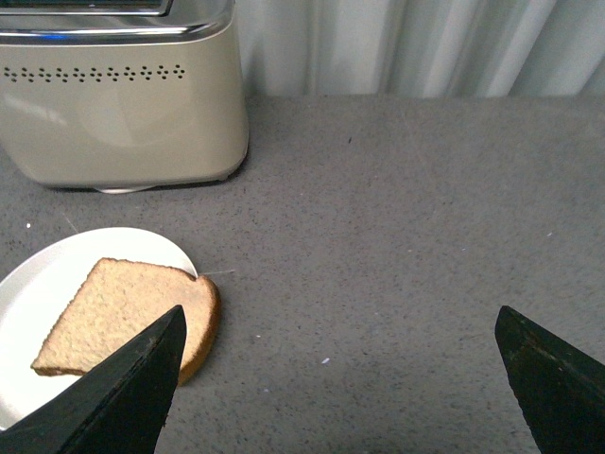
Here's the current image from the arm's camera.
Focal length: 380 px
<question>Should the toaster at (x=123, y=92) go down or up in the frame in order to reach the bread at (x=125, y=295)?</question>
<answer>down</answer>
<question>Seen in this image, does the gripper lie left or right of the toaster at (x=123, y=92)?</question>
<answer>right</answer>
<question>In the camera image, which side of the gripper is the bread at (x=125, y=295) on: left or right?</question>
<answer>left</answer>
